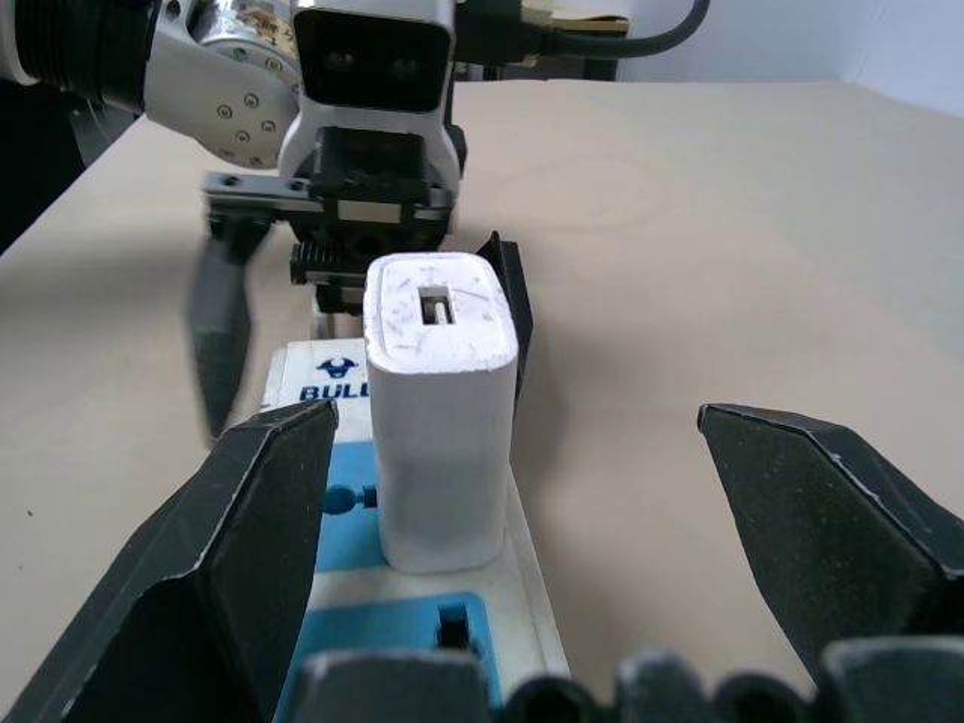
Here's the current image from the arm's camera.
<question>Let's figure out how wide the white charger is. Answer in cm. Digits only.</question>
<answer>2.3</answer>
<question>The length of the white charger is what, in cm? Digits only.</question>
<answer>6.0</answer>
<question>What's the distance from my viewpoint to the white charger, in cm? Digits only.</question>
<answer>9.8</answer>
